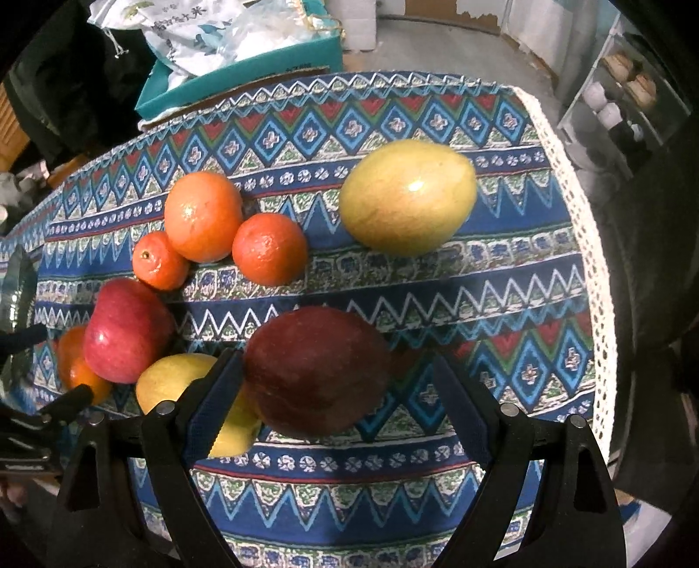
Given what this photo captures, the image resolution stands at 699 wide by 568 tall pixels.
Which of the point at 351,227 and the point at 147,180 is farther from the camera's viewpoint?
the point at 147,180

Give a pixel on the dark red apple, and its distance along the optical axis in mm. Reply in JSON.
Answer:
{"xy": [317, 372], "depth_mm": 109}

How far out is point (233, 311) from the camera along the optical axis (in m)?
0.183

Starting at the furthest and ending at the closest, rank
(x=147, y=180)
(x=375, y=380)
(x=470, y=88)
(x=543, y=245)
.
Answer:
(x=147, y=180) > (x=470, y=88) > (x=543, y=245) > (x=375, y=380)

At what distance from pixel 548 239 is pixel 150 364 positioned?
0.962ft

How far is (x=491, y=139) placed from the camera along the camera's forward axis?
181mm

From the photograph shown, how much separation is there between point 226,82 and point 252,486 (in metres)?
0.485

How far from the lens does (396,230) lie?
0.136m

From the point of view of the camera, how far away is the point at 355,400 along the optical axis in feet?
0.380

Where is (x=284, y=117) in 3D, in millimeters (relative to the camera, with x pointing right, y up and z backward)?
(-47, 146, -203)

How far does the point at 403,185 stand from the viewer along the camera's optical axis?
0.126 meters

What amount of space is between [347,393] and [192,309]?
0.141 m

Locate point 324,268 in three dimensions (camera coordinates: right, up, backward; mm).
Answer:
(-9, 10, -184)

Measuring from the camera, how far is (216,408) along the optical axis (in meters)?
0.082

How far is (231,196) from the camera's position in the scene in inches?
6.03

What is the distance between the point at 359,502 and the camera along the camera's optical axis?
0.130m

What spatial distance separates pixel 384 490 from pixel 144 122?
58.5cm
